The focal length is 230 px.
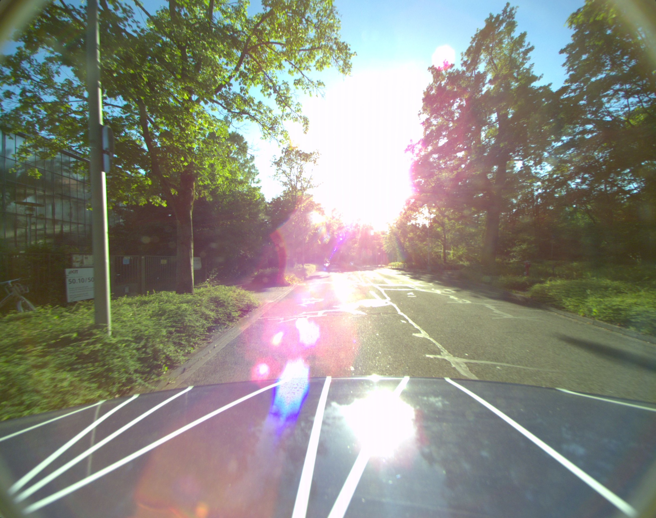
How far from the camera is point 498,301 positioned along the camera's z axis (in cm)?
1041

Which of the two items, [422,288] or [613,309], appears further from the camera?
[422,288]

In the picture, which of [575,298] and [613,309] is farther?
[575,298]

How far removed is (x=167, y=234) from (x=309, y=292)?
8.87 metres

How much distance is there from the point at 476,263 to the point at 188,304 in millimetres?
33282

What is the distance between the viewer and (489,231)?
22.4 metres

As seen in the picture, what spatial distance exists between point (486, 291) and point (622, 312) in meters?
8.22

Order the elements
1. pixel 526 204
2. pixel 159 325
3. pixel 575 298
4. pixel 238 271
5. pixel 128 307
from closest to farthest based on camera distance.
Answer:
pixel 159 325 → pixel 575 298 → pixel 128 307 → pixel 238 271 → pixel 526 204

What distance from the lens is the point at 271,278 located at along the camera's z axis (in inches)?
605

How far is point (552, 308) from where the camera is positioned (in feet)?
25.4

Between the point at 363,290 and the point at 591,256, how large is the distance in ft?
108

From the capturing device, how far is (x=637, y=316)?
5023mm

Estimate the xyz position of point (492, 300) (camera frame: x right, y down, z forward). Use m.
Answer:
(7.47, 1.79, 10.54)

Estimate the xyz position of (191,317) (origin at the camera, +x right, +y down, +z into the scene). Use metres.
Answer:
(-2.76, 1.11, 4.62)

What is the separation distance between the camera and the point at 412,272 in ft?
114

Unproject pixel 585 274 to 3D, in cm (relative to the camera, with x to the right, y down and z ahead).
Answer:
(1747, 91, 1570)

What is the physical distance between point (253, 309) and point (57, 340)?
459 centimetres

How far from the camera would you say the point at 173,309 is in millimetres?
5100

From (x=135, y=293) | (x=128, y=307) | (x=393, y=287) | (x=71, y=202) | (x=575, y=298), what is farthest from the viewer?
(x=71, y=202)

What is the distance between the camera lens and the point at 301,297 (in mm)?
10867

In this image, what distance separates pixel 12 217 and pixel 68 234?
3778 mm

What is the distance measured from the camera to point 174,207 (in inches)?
236

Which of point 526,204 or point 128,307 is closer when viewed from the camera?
point 128,307
